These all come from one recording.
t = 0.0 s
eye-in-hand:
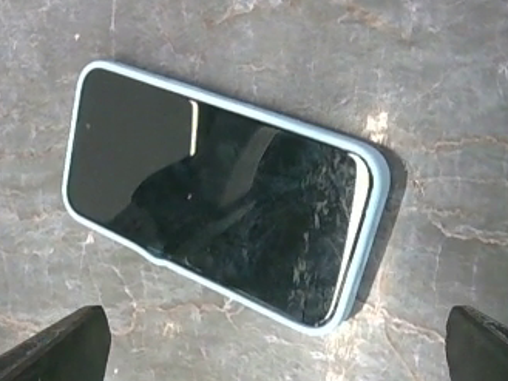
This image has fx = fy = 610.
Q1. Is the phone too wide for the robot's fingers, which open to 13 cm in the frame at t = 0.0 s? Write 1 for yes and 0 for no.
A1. 0

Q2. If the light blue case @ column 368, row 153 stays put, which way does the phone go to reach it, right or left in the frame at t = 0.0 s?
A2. right

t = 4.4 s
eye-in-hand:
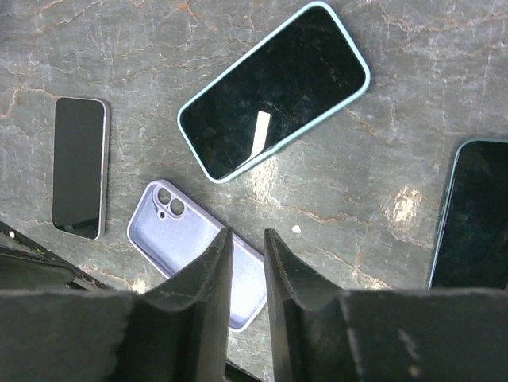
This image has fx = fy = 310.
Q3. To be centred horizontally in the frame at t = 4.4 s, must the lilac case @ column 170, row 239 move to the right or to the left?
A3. right

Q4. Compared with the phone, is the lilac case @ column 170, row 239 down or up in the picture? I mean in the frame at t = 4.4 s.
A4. down

